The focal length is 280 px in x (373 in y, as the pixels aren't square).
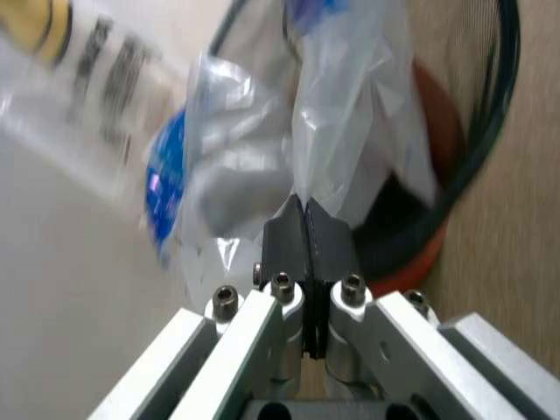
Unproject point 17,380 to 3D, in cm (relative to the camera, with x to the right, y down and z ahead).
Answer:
(-28.7, 13.7, 31.4)

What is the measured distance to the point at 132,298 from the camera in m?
0.413

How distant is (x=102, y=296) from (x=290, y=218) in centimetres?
36.0

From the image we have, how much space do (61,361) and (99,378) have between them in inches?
1.98

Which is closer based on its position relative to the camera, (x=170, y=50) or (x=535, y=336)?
(x=535, y=336)

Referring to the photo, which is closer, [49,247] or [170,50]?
[49,247]

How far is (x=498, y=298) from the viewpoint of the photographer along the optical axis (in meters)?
0.322

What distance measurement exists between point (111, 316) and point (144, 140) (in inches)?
7.50

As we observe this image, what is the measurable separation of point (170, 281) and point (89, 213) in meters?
0.143

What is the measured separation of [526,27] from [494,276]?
11.36 inches

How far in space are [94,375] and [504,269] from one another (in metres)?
0.520

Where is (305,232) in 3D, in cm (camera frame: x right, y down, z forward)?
(1.2, 0.6, 12.4)

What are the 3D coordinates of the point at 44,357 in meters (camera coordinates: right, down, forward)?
(-0.274, 0.126, 0.332)

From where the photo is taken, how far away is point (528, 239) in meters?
0.323

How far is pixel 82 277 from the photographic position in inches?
14.35

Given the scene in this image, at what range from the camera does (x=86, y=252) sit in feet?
1.206

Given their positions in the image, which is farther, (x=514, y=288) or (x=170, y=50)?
(x=170, y=50)

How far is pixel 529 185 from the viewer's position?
0.339 meters

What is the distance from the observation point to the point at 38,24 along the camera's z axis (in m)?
0.324

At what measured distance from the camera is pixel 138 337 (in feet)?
1.376

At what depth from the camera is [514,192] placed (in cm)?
34.6
